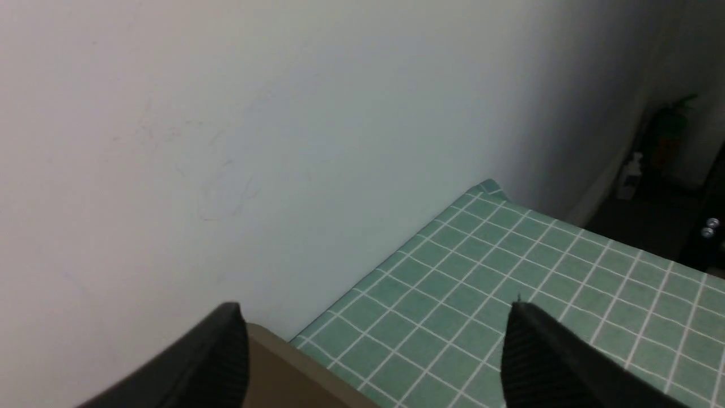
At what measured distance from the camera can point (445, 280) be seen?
2.115 feet

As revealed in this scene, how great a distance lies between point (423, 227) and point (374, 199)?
0.171m

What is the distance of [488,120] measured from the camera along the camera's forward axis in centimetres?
79.2

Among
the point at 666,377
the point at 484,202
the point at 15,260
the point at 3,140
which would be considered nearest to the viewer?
the point at 3,140

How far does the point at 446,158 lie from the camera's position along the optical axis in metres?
0.716

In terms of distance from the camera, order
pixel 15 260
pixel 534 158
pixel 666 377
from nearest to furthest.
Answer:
pixel 15 260 < pixel 666 377 < pixel 534 158

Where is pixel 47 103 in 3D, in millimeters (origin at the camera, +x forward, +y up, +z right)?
(263, 51, -161)

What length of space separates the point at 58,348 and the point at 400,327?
345 millimetres

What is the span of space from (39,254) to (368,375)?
1.075ft

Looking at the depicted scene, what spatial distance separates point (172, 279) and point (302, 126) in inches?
6.42

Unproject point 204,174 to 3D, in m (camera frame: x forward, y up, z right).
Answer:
(0.368, 0.021, -0.113)

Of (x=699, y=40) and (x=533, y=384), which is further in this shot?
(x=699, y=40)

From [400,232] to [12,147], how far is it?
48.4 centimetres

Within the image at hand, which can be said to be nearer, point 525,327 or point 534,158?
point 525,327

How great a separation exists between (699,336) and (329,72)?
0.515m

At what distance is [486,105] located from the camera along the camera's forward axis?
0.759 m

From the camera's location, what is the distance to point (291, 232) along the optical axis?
0.483 metres

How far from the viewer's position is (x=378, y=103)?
0.524m

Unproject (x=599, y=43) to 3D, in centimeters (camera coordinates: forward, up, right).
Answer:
(114.7, 35.8, 52.7)

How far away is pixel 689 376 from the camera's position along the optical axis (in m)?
0.537

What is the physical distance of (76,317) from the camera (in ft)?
1.066

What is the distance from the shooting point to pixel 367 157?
1.779ft

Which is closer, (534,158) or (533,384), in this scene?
(533,384)
